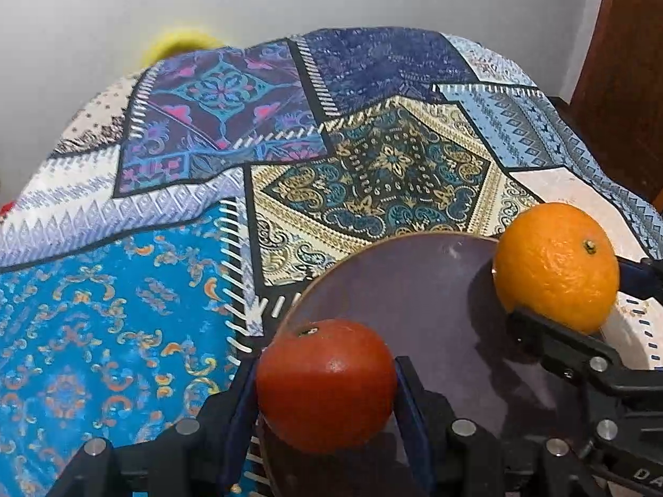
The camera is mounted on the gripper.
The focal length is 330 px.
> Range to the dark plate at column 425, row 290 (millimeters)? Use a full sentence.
From the lens, the dark plate at column 425, row 290 is about 174 millimeters away.
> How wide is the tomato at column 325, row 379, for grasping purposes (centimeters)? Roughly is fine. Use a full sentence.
The tomato at column 325, row 379 has a width of 5 centimeters.
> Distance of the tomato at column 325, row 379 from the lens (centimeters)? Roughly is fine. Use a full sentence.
Measured from the camera, the tomato at column 325, row 379 is 9 centimeters away.
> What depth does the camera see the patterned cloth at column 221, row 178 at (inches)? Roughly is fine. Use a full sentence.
The patterned cloth at column 221, row 178 sits 10 inches from the camera.
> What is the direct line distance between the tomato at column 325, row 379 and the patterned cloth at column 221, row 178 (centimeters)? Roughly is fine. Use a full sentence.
The segment joining the tomato at column 325, row 379 and the patterned cloth at column 221, row 178 has a length of 21 centimeters.
